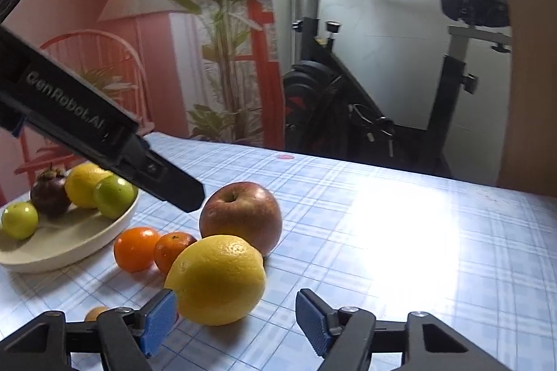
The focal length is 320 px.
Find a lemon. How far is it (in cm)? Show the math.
Position in the image: (219, 280)
Opposite edges: (196, 242), (240, 319)
Size in the image = √((240 − 196)² + (319 − 242)²) = 89 px
Physical size ≈ 5.4 cm
Depth = focal length × physical size / size in the image = 320 × 5.4 / 89 = 19.4 cm
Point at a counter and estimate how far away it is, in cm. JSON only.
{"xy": [408, 233], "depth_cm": 26.1}
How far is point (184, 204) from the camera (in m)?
0.167
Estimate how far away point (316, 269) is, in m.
0.242
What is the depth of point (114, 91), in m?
0.879
